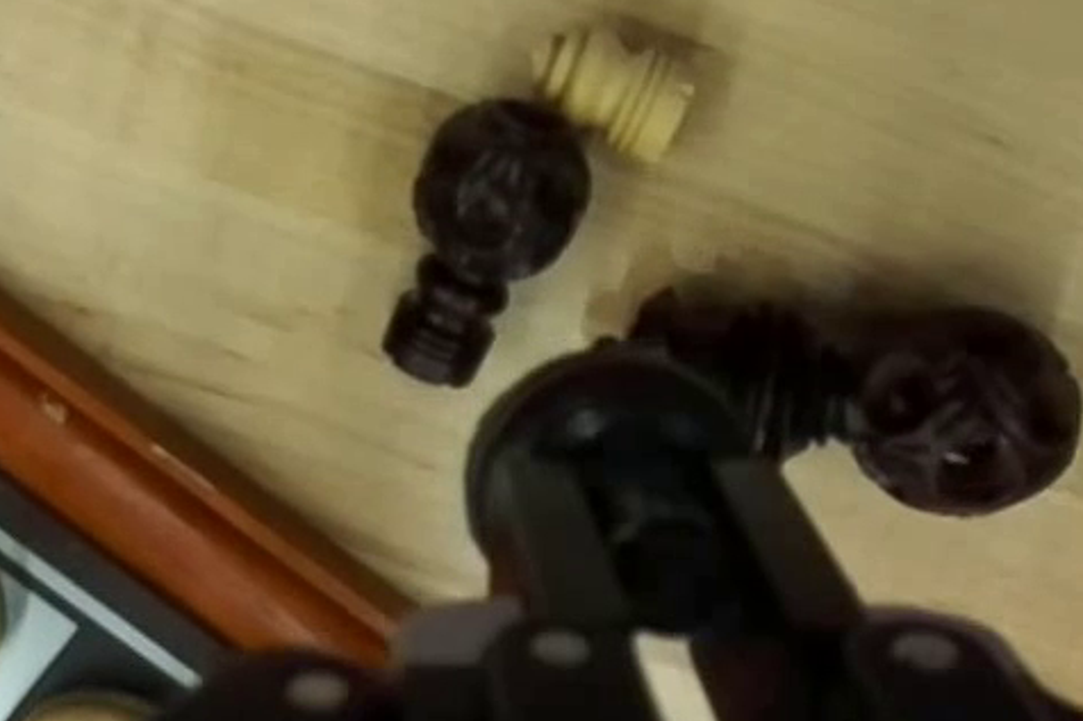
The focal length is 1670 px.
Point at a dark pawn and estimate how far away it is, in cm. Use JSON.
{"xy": [503, 171], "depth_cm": 24.4}
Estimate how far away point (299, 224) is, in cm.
27.6
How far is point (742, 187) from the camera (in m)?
0.26
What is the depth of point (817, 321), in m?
0.27
